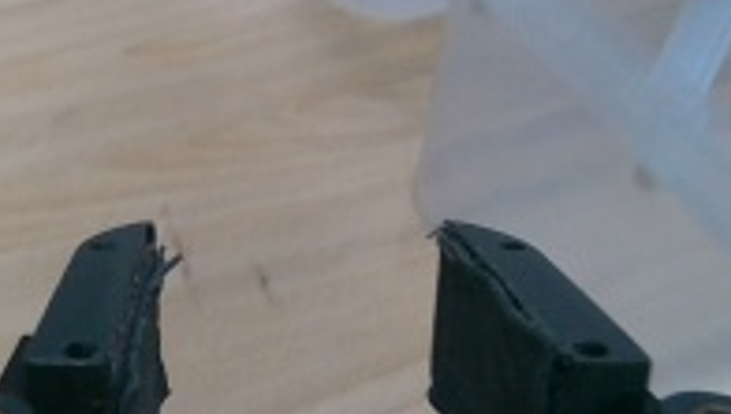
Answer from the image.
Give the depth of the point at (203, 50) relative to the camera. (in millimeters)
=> 306 millimeters
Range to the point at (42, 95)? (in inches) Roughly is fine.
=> 11 inches
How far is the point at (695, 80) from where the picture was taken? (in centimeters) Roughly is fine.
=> 16 centimeters
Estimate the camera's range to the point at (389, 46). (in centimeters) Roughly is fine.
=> 32 centimeters
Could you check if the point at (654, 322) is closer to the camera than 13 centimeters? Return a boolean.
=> False
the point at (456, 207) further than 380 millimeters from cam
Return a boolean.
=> False
